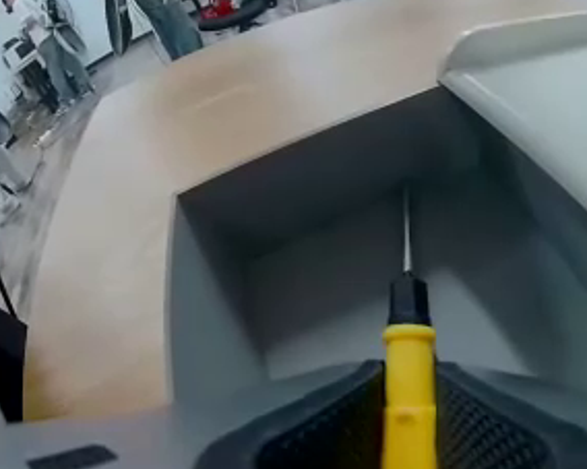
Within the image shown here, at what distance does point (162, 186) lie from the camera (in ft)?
0.82

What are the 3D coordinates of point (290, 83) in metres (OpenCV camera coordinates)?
(-0.009, -0.144, 0.288)

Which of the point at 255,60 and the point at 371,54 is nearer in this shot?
the point at 371,54

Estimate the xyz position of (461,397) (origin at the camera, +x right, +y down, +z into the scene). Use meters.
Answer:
(0.046, 0.051, 0.078)

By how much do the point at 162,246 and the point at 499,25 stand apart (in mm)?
221

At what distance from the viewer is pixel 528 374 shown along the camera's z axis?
92 mm

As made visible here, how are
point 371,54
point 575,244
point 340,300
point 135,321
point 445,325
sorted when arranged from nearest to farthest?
point 575,244
point 445,325
point 340,300
point 135,321
point 371,54

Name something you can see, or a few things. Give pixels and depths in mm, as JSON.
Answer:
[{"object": "box", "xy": [259, 273], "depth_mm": 161}, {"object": "screwdriver", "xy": [408, 374], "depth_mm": 101}]

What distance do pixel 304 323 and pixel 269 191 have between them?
0.195ft

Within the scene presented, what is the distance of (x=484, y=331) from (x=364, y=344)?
0.05 meters

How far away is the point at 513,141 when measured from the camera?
0.08 metres

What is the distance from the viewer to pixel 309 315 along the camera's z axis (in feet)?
0.46

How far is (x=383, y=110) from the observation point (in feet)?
0.38

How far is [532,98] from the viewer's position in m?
0.08

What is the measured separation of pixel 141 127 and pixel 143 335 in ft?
0.82

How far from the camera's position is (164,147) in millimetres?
289

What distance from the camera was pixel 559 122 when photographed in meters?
0.07

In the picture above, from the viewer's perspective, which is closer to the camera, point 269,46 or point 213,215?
point 213,215
